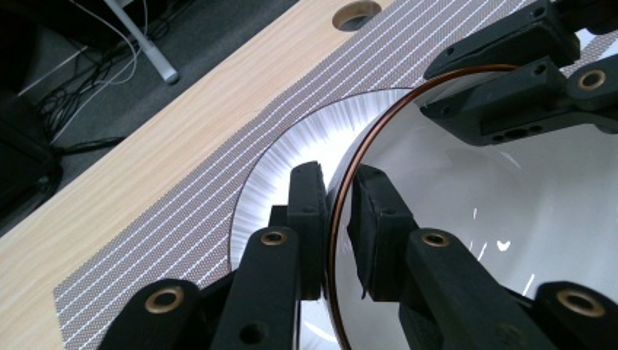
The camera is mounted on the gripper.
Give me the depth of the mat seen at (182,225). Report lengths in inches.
It's about 9.6 in away.
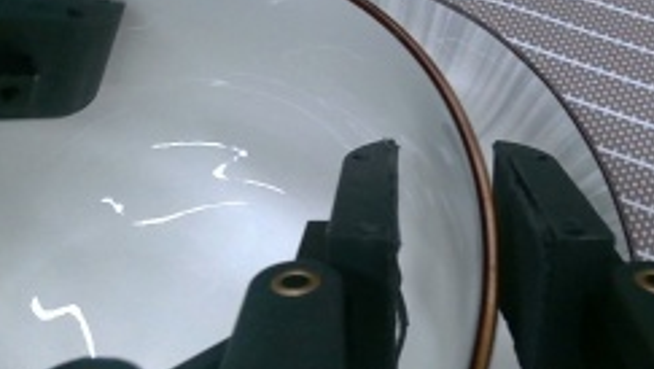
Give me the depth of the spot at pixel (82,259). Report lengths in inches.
It's about 5.8 in away.
